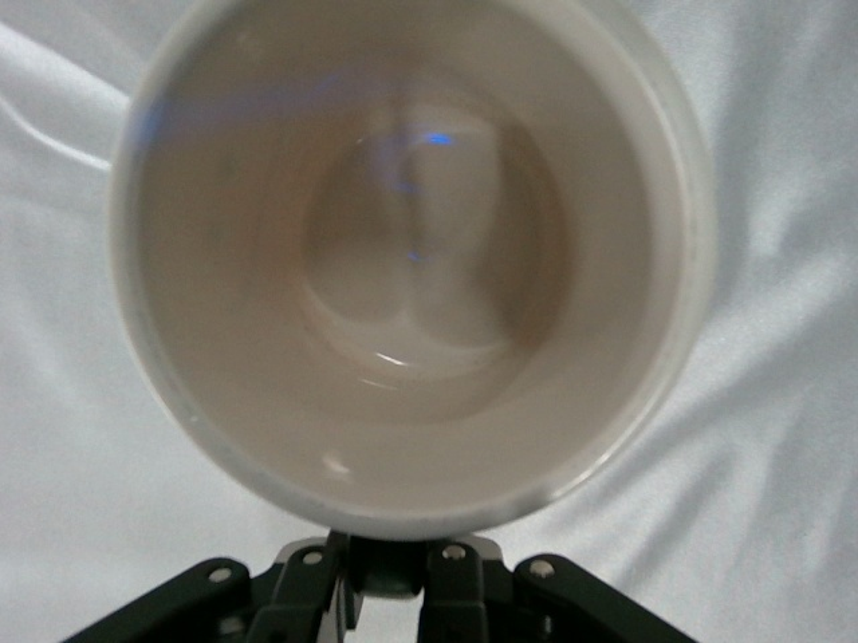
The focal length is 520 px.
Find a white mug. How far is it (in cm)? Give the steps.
Pixel: (412, 227)
Opposite edges: (113, 269), (713, 269)
Size in the image = 713 − 113 = 600 px
True size ≈ 19.4 cm
Distance = focal length × true size / size in the image = 520 × 19.4 / 600 = 16.8 cm
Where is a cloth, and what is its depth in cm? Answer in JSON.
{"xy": [721, 521], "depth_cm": 19.6}
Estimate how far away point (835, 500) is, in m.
0.197
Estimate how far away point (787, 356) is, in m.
0.189
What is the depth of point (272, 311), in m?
0.199
